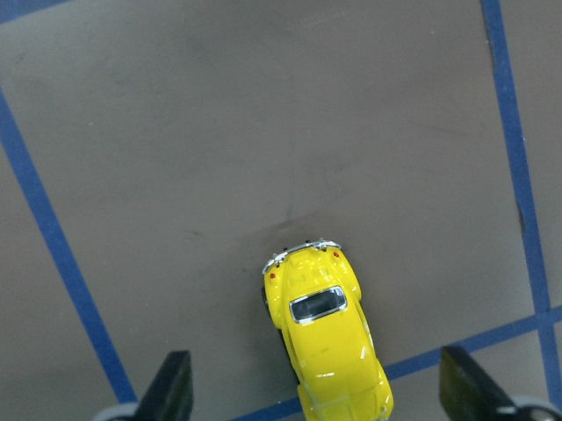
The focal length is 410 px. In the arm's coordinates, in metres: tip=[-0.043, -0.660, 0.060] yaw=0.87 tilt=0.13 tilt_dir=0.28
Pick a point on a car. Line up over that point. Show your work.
Car: at (311, 291)
Going straight down, the gripper lands at: (303, 329)
Offset right in the picture ~ 0.005 m
Offset up in the picture ~ 0.014 m
Picture right, in the arm's axes = (cos(yaw), sin(yaw)) = (cos(0.87), sin(0.87)) = (0.645, 0.764)
Picture up, in the arm's axes = (-sin(yaw), cos(yaw)) = (-0.764, 0.645)
Move = offset right * picture right + offset up * picture up = 0.005 * (0.645, 0.764) + 0.014 * (-0.764, 0.645) = (-0.007, 0.013) m
Target = tip + move = (-0.043, -0.660) + (-0.007, 0.013) = (-0.050, -0.647) m
Distance to move = sqrt((-0.007)**2 + 0.013**2) = 0.015 m
Lined up to begin with (within 0.02 m)? 0.015 < 0.02, so yes
